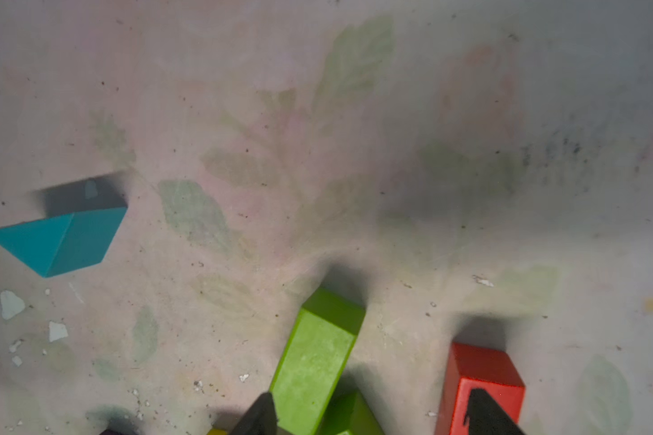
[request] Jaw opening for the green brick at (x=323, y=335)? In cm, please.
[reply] about 2.9 cm
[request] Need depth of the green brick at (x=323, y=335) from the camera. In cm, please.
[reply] about 14.2 cm
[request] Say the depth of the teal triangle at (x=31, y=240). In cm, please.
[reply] about 15.3 cm
